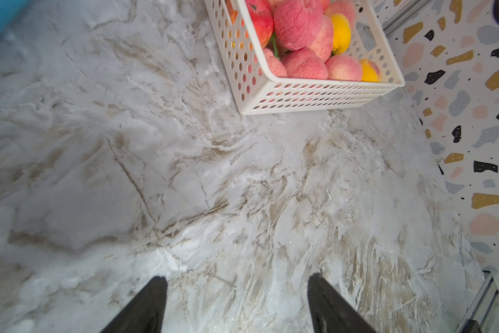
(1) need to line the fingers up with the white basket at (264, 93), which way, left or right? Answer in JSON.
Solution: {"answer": "right"}
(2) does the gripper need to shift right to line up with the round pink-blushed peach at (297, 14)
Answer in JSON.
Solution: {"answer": true}
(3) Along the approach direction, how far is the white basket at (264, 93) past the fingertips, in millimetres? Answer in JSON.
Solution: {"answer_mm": 176}
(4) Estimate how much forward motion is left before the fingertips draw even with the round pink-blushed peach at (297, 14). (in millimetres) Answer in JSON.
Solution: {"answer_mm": 225}
